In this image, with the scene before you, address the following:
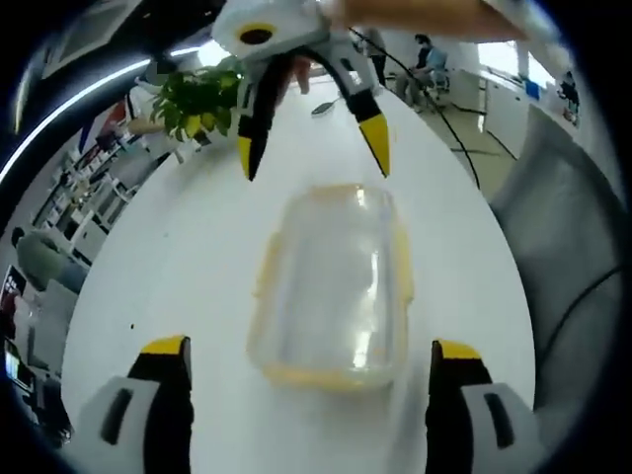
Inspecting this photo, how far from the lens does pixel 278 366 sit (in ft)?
0.593

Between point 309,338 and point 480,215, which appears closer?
point 309,338

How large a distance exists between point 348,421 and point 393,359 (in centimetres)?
7.2

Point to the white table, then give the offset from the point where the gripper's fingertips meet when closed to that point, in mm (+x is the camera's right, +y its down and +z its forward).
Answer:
[178, 257], offset (-241, -27, 197)

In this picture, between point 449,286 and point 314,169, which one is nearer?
point 449,286

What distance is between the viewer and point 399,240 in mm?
236

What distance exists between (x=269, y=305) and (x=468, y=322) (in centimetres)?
21.9

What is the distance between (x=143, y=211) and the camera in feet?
1.725

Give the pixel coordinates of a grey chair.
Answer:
[559,247]

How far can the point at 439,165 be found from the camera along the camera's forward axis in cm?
30.4

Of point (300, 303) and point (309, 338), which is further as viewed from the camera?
point (300, 303)

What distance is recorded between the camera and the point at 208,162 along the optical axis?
1.850 ft

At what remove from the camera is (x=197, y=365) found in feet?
0.633

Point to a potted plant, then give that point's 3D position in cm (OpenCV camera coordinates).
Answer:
(197, 99), at (-30.6, -38.9, 39.3)

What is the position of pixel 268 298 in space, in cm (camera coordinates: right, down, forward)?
(-5.1, 6.3, 23.2)

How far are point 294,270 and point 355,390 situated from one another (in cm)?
15.1

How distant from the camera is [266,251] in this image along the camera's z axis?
10.88 inches

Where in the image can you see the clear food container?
(334, 285)

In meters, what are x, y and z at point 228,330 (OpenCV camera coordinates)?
(-0.099, 0.101, 0.217)

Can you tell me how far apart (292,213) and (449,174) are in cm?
27.6

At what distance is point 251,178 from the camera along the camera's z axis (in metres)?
0.206
